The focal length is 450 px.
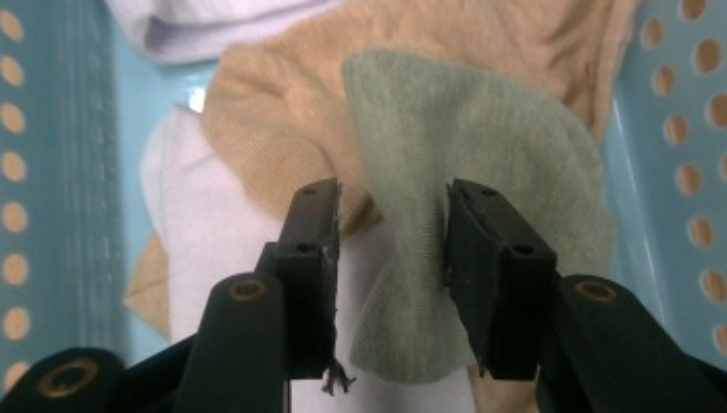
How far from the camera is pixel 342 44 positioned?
144 millimetres

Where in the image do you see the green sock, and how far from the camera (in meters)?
[471,147], 0.100 meters

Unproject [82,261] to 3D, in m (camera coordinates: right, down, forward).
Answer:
(-0.091, 0.018, 0.143)

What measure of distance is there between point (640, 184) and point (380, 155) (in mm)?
104

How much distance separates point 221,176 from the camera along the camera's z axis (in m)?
0.13

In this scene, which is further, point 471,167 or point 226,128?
point 226,128

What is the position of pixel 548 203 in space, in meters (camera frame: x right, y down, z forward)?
(0.039, -0.001, 0.096)

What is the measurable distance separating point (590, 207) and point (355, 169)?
0.06m

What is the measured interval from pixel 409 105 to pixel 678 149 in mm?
93

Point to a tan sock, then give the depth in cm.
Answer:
[292, 105], 13.9 cm

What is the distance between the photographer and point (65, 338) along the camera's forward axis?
0.451ft

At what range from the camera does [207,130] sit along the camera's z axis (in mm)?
135

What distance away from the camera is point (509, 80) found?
4.08 inches

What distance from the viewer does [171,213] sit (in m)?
0.13

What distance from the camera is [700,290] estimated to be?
5.20 inches

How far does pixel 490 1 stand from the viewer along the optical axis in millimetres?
142

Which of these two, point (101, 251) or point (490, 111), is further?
point (101, 251)

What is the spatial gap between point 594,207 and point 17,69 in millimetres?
164
